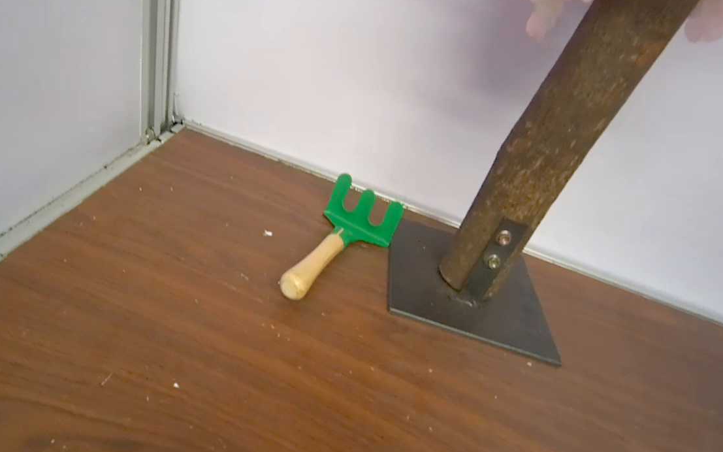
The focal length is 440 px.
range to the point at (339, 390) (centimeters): 29.7
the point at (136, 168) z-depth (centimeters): 41.4
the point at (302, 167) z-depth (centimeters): 55.0
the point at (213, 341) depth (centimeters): 28.8
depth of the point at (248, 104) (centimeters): 54.5
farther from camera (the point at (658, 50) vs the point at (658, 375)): point at (658, 375)
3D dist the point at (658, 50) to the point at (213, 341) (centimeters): 33.1
